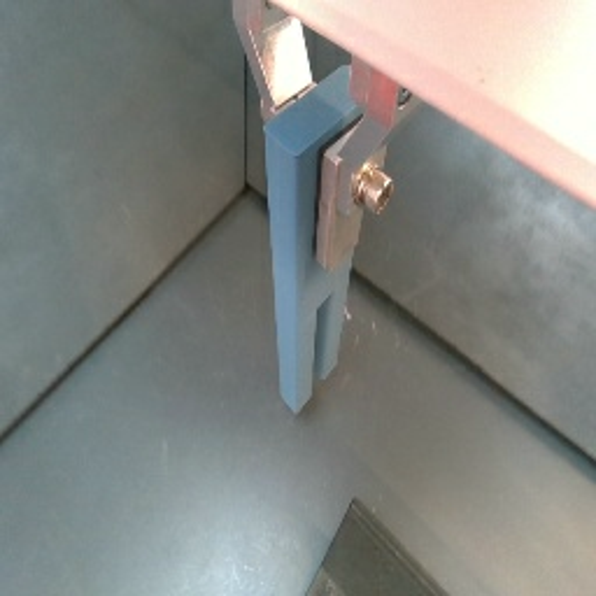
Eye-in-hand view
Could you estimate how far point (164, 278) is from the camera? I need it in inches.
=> 12.4 in.
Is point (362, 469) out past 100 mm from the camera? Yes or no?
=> Yes.
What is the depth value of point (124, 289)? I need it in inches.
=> 11.6 in.
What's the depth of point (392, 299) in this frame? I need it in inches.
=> 11.4 in.
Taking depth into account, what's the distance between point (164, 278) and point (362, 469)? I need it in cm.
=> 20.0 cm.
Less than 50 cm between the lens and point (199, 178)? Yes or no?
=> Yes.
